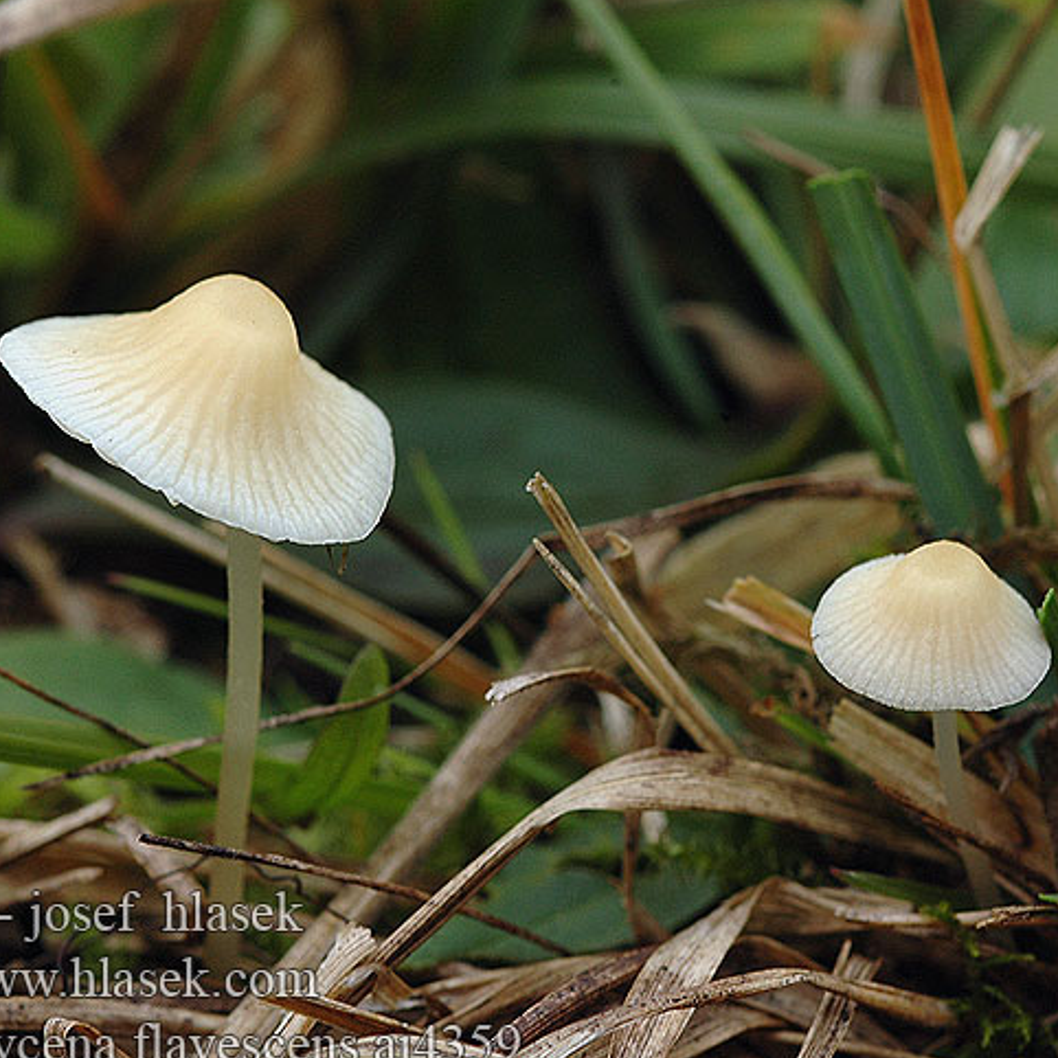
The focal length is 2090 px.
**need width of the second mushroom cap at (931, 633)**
10 mm

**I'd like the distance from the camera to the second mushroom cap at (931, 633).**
91 mm

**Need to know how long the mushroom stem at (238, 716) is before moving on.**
20 mm

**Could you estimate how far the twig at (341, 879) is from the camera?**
94 mm

